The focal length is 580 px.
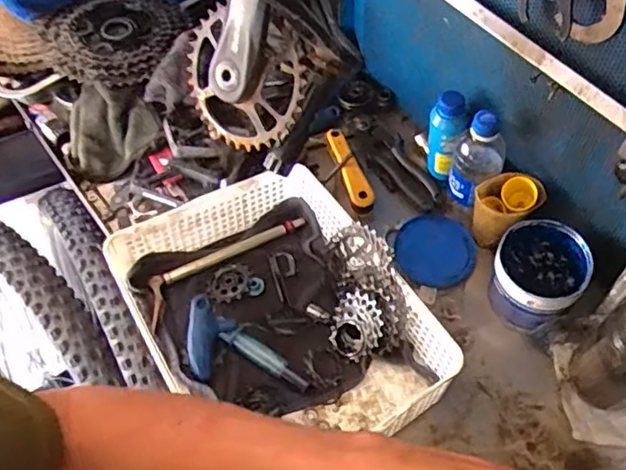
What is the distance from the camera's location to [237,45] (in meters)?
0.518

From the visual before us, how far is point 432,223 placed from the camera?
74.5cm

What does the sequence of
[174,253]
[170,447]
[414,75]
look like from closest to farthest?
[170,447] → [174,253] → [414,75]

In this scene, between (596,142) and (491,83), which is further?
(491,83)

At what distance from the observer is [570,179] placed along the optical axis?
0.617 meters

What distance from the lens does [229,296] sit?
68.4cm

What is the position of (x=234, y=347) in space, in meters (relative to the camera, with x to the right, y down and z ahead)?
(-0.080, 0.117, 0.634)

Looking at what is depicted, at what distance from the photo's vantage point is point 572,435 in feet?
1.930

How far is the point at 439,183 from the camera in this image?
2.493 feet

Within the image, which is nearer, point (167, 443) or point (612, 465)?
point (167, 443)

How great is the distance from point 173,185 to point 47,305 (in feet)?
0.901

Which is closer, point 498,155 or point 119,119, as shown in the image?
point 498,155

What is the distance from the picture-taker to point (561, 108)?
597 mm

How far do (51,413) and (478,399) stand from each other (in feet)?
1.376

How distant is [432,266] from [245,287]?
0.747ft

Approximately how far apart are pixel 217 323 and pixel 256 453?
269 millimetres

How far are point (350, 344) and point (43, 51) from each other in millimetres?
577

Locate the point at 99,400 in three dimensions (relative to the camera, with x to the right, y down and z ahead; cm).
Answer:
(-13.5, 10.5, 40.2)

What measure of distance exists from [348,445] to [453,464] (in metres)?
0.066

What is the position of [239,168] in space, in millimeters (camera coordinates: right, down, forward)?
(-93, -87, 768)

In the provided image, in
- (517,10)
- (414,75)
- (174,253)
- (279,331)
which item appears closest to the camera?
(517,10)

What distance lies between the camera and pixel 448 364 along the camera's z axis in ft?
1.982

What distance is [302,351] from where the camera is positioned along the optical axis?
627 millimetres
